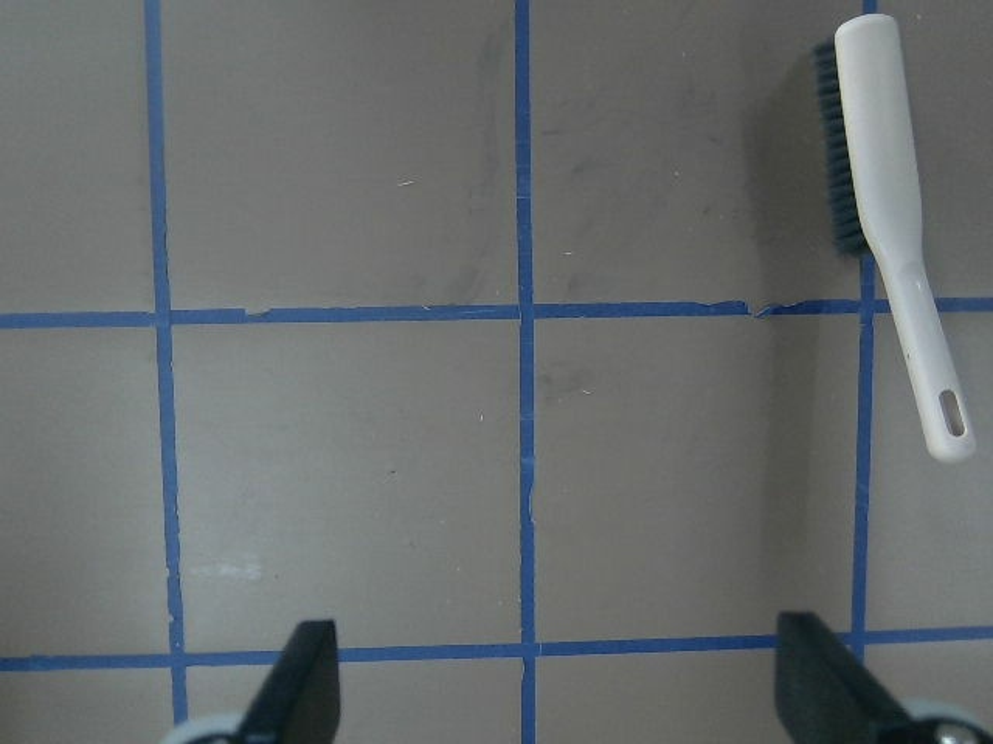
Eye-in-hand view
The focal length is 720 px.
(1) Along the approach axis only, how far from the fingertips to the brush? A rough figure will do.
Solution: Roughly 299 mm ahead of the tips.
(2) fingertips—the handle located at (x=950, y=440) distance? A rough figure will do.
Solution: Distance is 360 mm.
(3) From the wrist camera's point of view, how high or low is the brush relative to the gripper's aim? A rough figure will do.
Solution: Roughly 143 mm up.
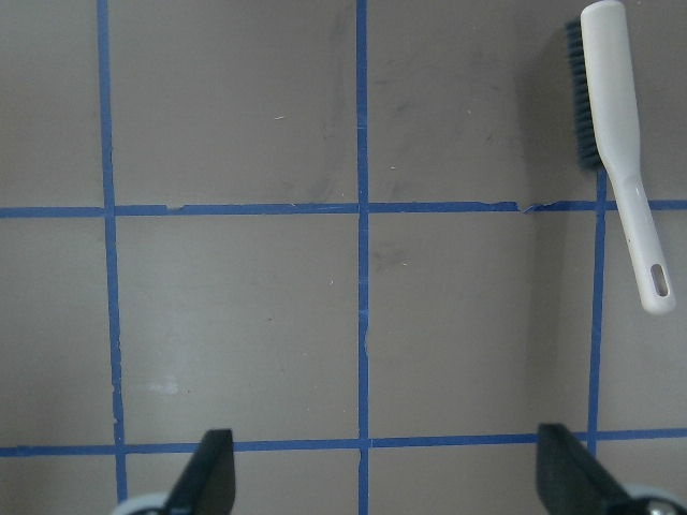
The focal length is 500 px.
(4) Along the approach axis only, how far from the fingertips to the brush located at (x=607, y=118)? A rough figure will do.
Solution: Roughly 295 mm ahead of the tips.
(5) fingertips—the handle located at (x=657, y=295) distance? A rough figure will do.
Solution: Distance is 357 mm.
(6) From the wrist camera's point of view, how high or low is the brush relative to the gripper's aim? A rough figure will do.
Solution: Roughly 152 mm up.
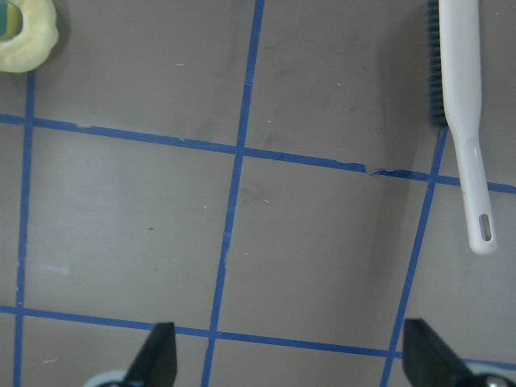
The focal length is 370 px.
(7) Along the approach axis only, how far from the fingertips to the handle located at (x=473, y=185)? A rough figure will do.
Solution: Roughly 235 mm ahead of the tips.
(8) From the wrist camera's point of view, how high or low is the handle located at (x=473, y=185) relative to the gripper's aim? A rough figure will do.
Solution: Roughly 44 mm up.
